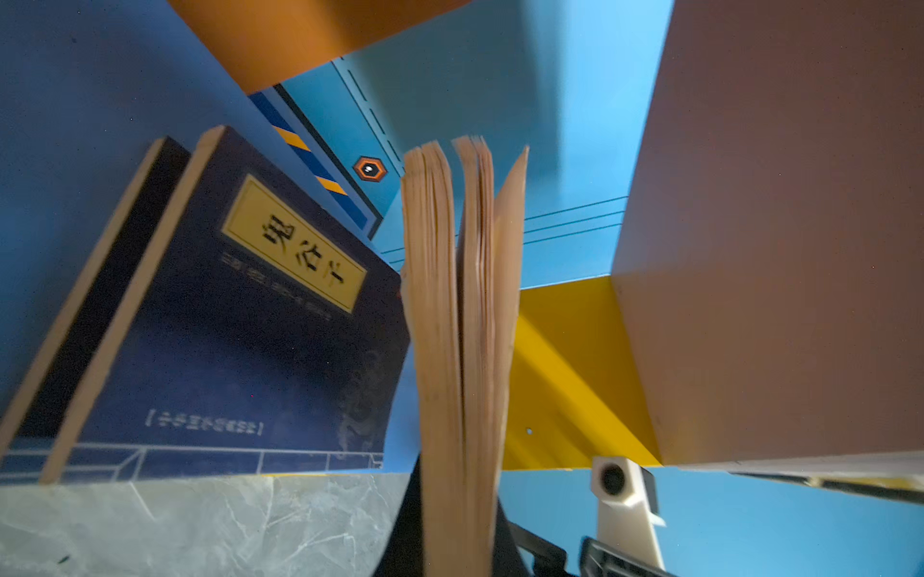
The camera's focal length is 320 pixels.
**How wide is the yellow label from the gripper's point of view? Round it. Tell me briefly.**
About 1 in across.

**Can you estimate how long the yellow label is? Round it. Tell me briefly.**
around 3 in

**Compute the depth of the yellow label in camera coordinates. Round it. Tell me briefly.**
6 in or so.

